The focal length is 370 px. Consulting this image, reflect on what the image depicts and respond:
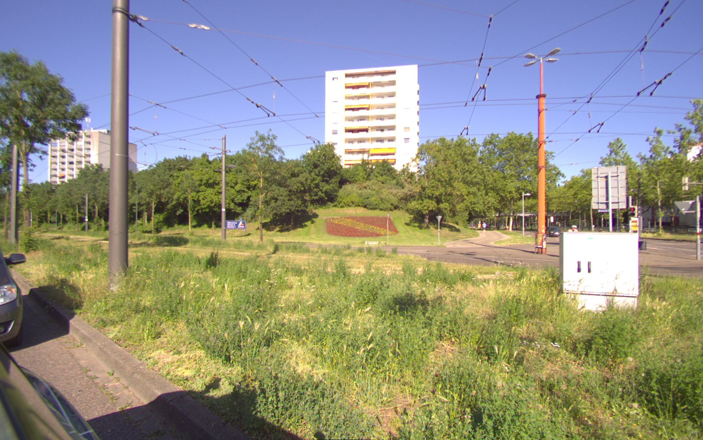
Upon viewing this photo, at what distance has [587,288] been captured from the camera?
6.47 m

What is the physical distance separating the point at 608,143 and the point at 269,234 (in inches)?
2023

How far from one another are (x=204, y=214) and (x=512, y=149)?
5868 centimetres

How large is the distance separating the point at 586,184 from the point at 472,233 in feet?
82.9

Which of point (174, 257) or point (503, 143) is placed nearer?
point (174, 257)

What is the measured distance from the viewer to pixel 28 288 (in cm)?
809

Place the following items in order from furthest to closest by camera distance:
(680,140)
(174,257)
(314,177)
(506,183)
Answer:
1. (506,183)
2. (314,177)
3. (680,140)
4. (174,257)

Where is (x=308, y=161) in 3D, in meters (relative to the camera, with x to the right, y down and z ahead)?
(-5.41, -7.94, 52.20)

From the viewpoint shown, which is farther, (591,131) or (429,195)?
(429,195)

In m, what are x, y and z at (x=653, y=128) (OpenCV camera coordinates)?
(37.86, -10.72, 44.95)

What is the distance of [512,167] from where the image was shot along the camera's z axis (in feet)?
231

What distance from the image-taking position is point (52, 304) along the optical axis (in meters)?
6.30

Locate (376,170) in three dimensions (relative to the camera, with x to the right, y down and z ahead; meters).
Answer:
(5.26, -8.14, 63.84)

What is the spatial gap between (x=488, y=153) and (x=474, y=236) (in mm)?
31445

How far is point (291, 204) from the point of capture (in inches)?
1727

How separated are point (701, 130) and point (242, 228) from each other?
49.5 meters

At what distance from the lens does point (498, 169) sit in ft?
240

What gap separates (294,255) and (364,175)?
150ft

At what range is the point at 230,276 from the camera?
7407mm

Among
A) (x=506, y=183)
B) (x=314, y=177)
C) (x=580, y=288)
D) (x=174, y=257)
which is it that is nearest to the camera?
(x=580, y=288)

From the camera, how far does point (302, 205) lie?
44.3 meters

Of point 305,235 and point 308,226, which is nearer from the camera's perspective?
point 305,235

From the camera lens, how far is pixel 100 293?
259 inches
